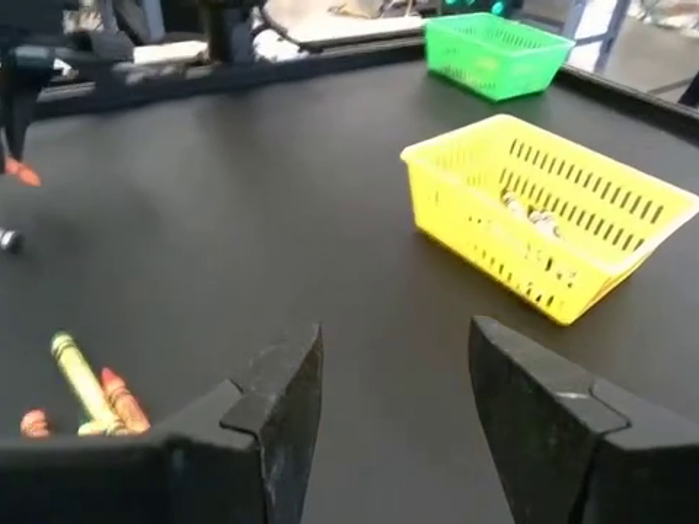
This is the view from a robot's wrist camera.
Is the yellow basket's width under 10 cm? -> no
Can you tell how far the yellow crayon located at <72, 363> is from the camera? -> 23.3 cm
